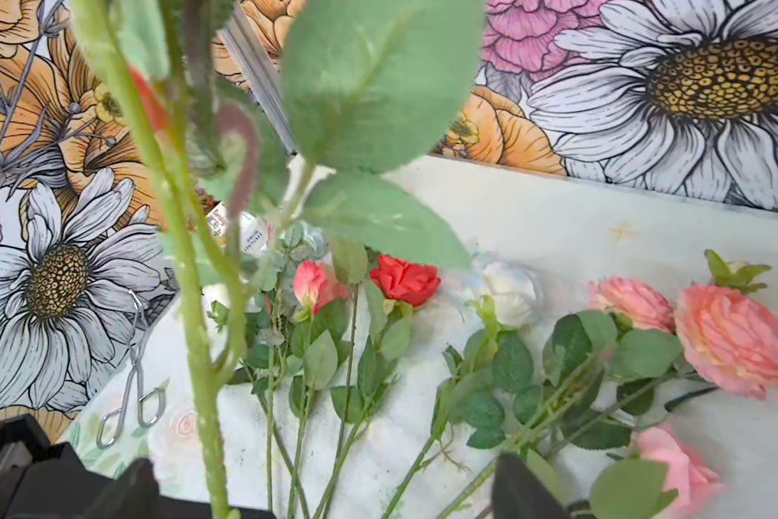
Query: What distance along the pointing axis separates the jaws from the red flower near (407, 281)? Answer in mm. A rough figure will do.
Result: Approximately 369 millimeters.
Query: I'm aiming for the red flower near (407, 281): left or right from here?
Result: Right.
